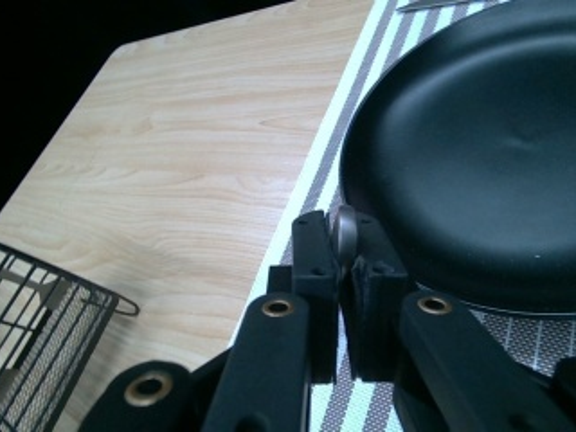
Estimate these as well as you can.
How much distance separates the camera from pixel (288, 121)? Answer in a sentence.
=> I'd say 34.7 cm.
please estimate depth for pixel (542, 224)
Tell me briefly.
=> Approximately 19.9 cm.
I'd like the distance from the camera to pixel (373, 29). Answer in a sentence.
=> I'd estimate 35.4 cm.
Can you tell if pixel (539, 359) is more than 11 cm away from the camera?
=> yes
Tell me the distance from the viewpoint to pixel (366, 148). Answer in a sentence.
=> It's 26.4 cm away.
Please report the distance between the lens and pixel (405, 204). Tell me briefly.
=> Close to 23.9 cm.
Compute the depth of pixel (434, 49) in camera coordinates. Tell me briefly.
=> 27.0 cm from the camera.
